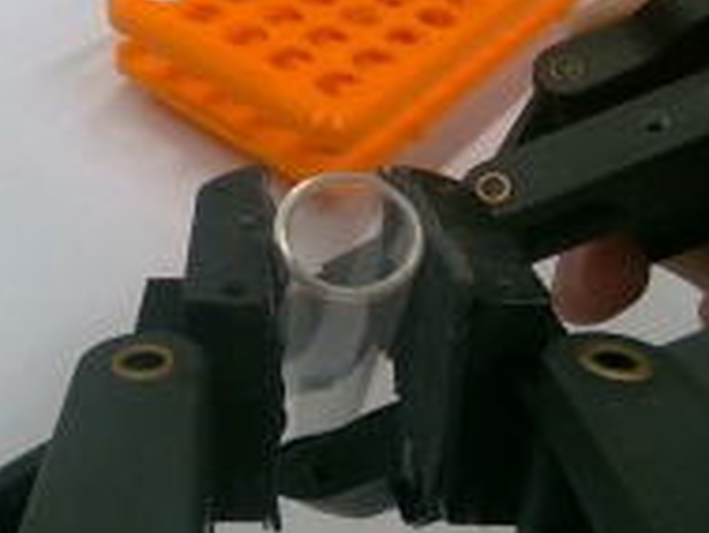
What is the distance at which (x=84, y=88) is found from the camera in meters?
0.345

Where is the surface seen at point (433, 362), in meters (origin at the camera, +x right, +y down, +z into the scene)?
(0.008, 0.010, 0.089)

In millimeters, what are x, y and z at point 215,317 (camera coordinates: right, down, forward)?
(-14, 5, 80)

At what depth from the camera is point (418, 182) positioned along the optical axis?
0.346ft

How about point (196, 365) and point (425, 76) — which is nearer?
point (196, 365)

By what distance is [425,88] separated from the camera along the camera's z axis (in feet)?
1.026

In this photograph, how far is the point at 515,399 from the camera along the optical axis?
0.084m

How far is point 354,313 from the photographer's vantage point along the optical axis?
0.320 ft

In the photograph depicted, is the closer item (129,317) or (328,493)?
(328,493)

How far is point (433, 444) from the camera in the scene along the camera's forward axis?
8.9cm

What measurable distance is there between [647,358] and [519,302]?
0.039 ft

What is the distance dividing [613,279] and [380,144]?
172 mm

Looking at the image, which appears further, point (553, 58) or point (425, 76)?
point (425, 76)

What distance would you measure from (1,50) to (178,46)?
0.362 ft

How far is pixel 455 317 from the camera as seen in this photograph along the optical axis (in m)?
0.082

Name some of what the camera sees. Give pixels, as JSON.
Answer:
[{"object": "clear glass test tube", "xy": [346, 275]}]

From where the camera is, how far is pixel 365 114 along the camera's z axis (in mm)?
285

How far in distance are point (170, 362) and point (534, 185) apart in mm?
64
